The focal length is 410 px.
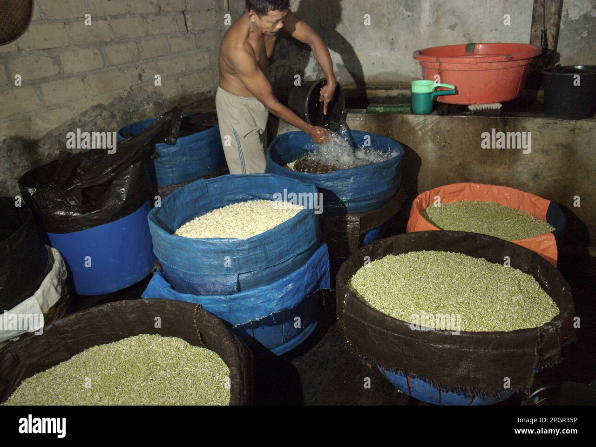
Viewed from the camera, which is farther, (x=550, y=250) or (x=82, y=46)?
(x=82, y=46)

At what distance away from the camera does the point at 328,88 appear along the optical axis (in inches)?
124

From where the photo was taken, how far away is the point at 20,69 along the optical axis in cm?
269

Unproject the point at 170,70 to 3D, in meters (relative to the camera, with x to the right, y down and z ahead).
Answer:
(-1.20, -1.44, 3.84)

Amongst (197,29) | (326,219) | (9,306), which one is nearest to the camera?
(9,306)

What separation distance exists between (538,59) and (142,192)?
3.55m

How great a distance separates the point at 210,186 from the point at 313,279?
0.89 meters

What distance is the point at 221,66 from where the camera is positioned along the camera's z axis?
10.2ft

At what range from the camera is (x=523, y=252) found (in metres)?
2.05

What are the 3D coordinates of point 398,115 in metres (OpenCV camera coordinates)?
(0.84, -0.90, 3.39)

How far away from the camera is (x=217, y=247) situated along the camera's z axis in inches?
71.1

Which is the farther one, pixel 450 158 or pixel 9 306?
pixel 450 158

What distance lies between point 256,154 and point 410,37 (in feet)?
6.89

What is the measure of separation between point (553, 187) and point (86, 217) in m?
3.33

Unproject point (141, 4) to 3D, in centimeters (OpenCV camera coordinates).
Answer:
(-133, -186, 347)

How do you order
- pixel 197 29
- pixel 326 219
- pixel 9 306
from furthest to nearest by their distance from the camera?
pixel 197 29
pixel 326 219
pixel 9 306

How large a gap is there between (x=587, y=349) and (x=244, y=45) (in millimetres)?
2762

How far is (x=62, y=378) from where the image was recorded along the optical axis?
1.77 meters

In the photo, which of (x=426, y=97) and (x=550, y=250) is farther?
(x=426, y=97)

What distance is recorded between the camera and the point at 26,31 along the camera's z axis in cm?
270

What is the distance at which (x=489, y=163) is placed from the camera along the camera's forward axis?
10.6ft

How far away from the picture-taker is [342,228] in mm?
2713

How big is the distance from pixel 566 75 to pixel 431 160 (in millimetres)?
1078
